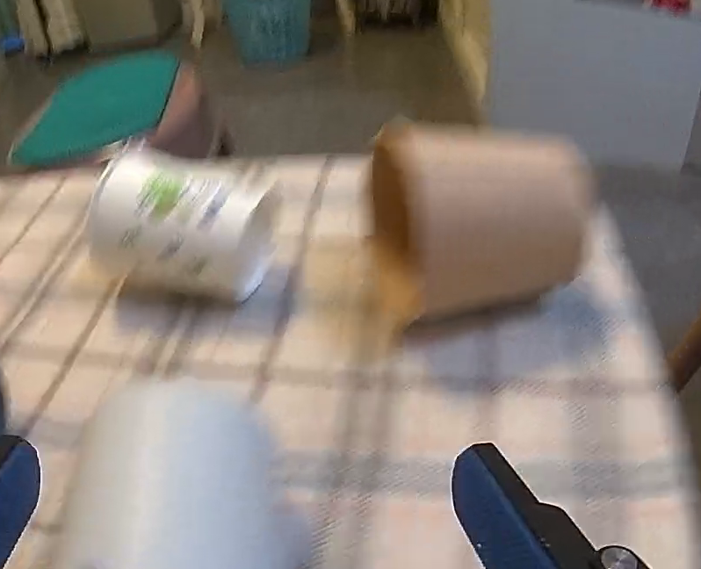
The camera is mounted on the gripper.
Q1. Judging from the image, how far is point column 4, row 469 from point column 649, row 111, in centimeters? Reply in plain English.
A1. The distance from point column 4, row 469 to point column 649, row 111 is 150.5 centimeters.

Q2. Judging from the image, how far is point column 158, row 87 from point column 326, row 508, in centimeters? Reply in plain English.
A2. The distance from point column 158, row 87 to point column 326, row 508 is 60.0 centimeters.

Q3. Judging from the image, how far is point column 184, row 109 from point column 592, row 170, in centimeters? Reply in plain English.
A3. The distance from point column 184, row 109 to point column 592, row 170 is 111.4 centimeters.

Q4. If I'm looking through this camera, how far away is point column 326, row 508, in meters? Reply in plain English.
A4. Seen from the camera, point column 326, row 508 lies at a depth of 0.190 meters.

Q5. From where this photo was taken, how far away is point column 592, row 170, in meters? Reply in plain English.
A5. The distance between the lens and point column 592, row 170 is 1.318 meters.

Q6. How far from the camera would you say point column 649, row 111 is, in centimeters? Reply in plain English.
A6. Along the camera's viewing axis, point column 649, row 111 is 121.8 centimeters out.

